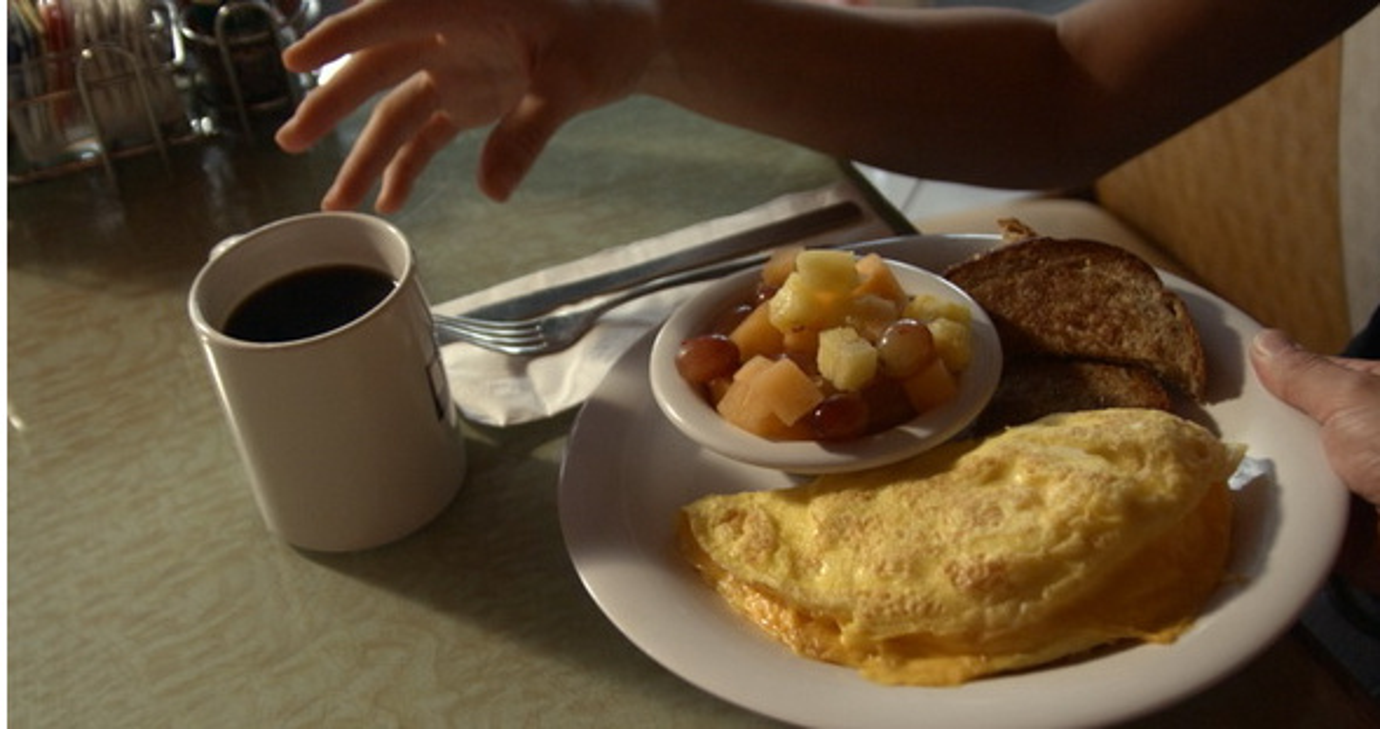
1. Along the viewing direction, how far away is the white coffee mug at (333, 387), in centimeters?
65.9 centimeters
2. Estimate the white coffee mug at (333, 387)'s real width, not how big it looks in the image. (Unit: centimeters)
7.5 centimeters
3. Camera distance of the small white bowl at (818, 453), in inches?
26.1 inches
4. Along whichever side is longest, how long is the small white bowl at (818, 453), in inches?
4.5 inches
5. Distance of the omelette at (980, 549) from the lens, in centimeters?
62.5 centimeters
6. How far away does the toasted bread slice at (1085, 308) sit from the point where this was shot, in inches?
29.6 inches
